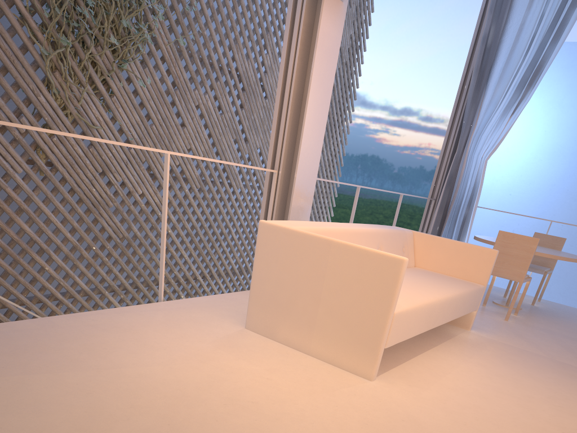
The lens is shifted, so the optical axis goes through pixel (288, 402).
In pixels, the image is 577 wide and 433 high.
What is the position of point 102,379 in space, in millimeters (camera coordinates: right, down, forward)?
(-428, -54, 1069)

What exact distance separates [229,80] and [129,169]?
1.17 m

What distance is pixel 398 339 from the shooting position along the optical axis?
1370 millimetres

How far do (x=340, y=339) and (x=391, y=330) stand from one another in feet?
0.50

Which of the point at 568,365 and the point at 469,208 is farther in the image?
the point at 469,208

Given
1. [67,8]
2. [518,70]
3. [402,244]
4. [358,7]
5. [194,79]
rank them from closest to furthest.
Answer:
[402,244], [67,8], [518,70], [194,79], [358,7]

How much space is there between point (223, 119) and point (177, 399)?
334cm

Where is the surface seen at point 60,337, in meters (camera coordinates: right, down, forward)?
(-0.61, -0.18, 1.24)

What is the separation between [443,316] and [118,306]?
249 centimetres

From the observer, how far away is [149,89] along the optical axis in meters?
2.93

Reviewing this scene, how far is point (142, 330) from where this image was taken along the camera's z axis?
139 cm

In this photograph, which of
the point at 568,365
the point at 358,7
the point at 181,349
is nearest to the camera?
the point at 181,349

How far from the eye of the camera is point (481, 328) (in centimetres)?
214

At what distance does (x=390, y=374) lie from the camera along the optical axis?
4.63ft

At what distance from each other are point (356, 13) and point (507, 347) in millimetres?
4562

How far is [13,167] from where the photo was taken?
2423 millimetres

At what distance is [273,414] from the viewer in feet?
3.48

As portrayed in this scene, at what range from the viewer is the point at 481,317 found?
7.72 ft

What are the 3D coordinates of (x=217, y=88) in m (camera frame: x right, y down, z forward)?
(-0.52, -2.30, 3.40)

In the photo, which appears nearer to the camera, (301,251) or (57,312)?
(301,251)

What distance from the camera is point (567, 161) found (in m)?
7.78

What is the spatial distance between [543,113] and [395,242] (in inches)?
321
